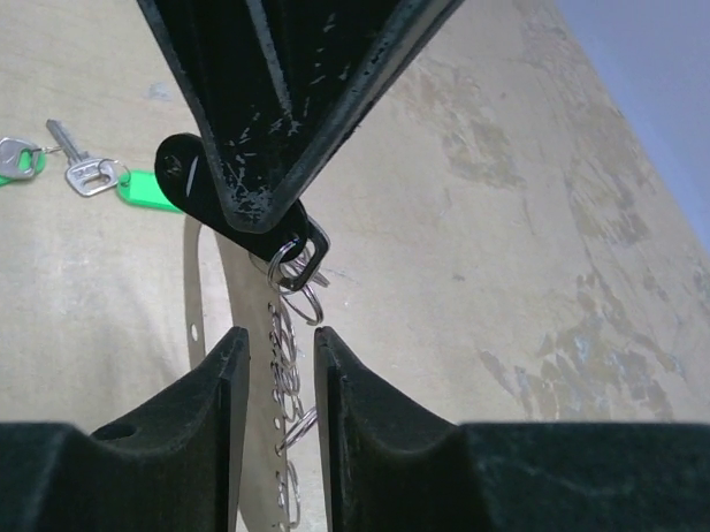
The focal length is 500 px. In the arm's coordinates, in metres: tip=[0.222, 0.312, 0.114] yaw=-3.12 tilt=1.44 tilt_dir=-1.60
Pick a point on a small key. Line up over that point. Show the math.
Small key: pixel (89, 169)
Spot straight below the gripper: (281, 335)
Error right in the picture ≈ -0.076 m
Error up in the picture ≈ 0.129 m
Picture right, in the arm's axes = (cos(yaw), sin(yaw)) = (cos(-3.12), sin(-3.12)) = (-1.000, -0.022)
Picture up, in the arm's axes = (-sin(yaw), cos(yaw)) = (0.022, -1.000)
Move = error right × picture right + error up × picture up = -0.076 × (-1.000, -0.022) + 0.129 × (0.022, -1.000) = (0.079, -0.127) m
Target = tip + move = (0.222, 0.312) + (0.079, -0.127) = (0.301, 0.185) m
Length of the move = √(0.079² + (-0.127)²) = 0.150 m
Lined up already (within 0.02 m)? 0.150 ≥ 0.02, so no
